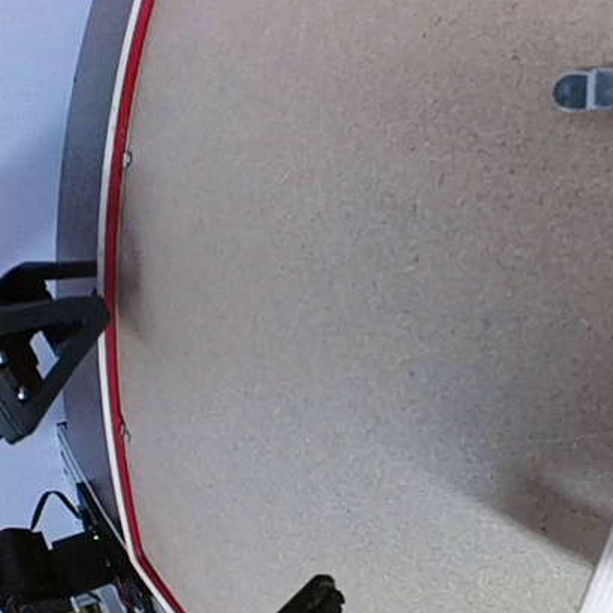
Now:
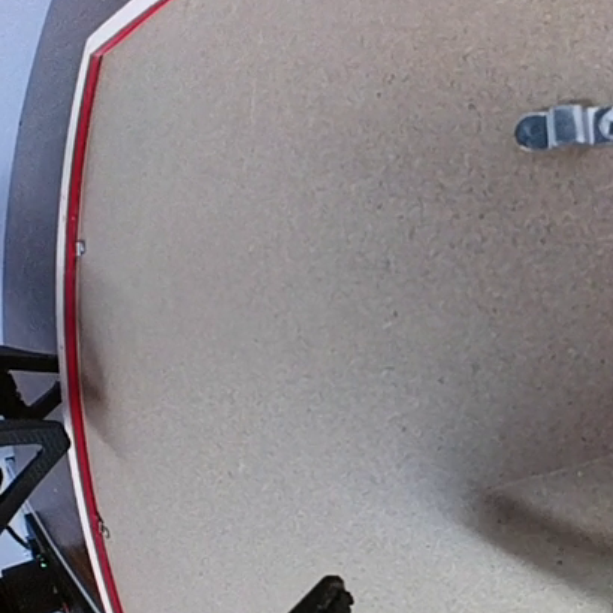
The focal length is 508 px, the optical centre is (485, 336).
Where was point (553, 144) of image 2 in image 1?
moved
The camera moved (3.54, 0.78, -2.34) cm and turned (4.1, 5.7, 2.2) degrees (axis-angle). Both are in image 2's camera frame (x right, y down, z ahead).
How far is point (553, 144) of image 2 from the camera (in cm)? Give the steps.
Same point in image 1: it moved, so can't triangulate
Estimated depth ≈ 10.3 cm
